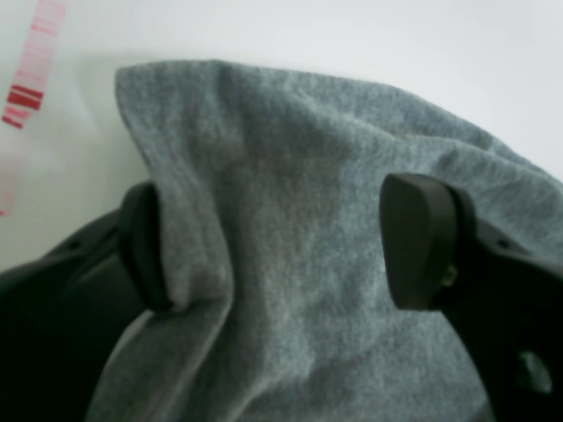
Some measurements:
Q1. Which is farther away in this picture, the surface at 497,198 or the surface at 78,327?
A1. The surface at 497,198

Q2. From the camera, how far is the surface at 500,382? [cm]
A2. 6.6 cm

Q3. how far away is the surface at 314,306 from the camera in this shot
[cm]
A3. 11.0 cm

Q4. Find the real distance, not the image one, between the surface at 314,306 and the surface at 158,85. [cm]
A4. 9.0 cm

